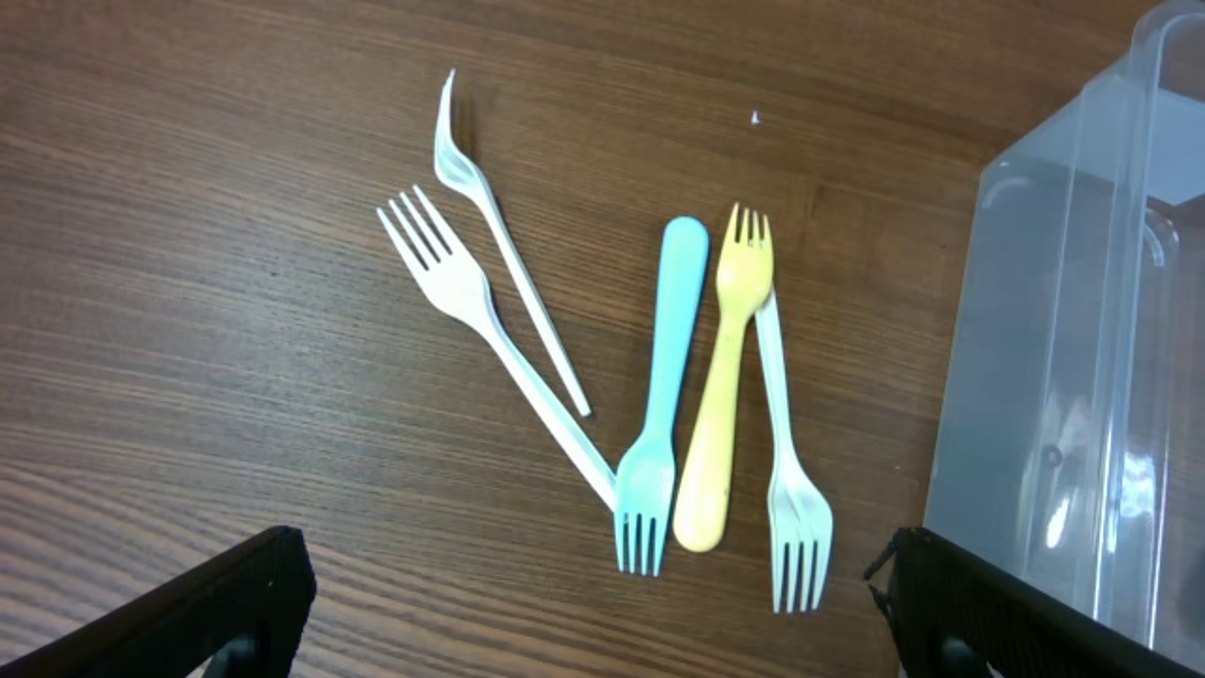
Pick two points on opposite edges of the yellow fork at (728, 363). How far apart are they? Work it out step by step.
Actual size: about 15.9 cm
Endpoints: (695, 551), (755, 214)
Size in the image = sqrt((755 - 695)^2 + (551 - 214)^2) = 342 px
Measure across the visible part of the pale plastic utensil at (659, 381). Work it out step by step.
Actual size: about 15.9 cm
Endpoints: (632, 571), (684, 217)
Size in the image = sqrt((684 - 632)^2 + (571 - 217)^2) = 358 px
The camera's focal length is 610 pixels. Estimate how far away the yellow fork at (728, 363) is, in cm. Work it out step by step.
Distance from the camera = focal length * actual size / size in the image = 610 * 15.9 / 342 = 28.4 cm
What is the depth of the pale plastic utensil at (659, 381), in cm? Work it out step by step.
Distance from the camera = focal length * actual size / size in the image = 610 * 15.9 / 358 = 27.1 cm
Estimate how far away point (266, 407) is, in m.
0.254
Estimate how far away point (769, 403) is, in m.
0.277
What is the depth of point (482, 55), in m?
0.301
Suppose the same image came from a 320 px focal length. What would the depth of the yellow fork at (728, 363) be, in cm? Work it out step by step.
Distance from the camera = focal length * actual size / size in the image = 320 * 15.9 / 342 = 14.9 cm
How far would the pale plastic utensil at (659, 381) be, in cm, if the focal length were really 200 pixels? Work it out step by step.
Distance from the camera = focal length * actual size / size in the image = 200 * 15.9 / 358 = 8.9 cm
